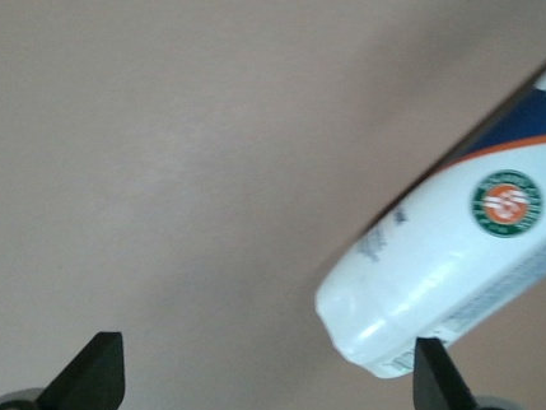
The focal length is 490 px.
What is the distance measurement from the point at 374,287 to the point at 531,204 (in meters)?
0.09

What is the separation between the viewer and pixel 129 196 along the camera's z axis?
340 millimetres

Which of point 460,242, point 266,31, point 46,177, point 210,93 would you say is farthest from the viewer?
point 46,177

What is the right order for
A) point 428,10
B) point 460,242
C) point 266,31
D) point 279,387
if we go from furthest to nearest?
point 279,387
point 266,31
point 428,10
point 460,242

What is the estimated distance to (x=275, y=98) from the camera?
0.29m

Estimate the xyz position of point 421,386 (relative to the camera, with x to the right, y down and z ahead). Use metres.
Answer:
(0.042, 0.052, 0.140)

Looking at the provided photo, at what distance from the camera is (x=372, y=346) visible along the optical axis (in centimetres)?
25.6

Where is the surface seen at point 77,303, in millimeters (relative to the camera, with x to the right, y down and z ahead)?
(-150, 75, 391)

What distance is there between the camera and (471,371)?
0.33m

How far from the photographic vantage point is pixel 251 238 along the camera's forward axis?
0.33 metres

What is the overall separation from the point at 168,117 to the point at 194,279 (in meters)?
0.12

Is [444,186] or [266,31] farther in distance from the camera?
[266,31]

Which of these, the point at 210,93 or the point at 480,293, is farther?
the point at 210,93

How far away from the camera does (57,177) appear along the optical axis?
348 millimetres

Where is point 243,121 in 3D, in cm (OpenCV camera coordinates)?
(-1.7, -5.1, 29.9)

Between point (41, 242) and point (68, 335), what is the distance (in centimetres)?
8.3

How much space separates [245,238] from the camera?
13.07 inches

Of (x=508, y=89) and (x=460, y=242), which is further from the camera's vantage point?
(x=508, y=89)

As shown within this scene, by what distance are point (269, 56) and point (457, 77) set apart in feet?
0.35

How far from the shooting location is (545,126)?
0.672 feet

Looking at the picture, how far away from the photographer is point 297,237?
0.32m

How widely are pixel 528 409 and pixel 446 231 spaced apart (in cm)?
18.9

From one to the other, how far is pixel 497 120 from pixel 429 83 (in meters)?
0.05
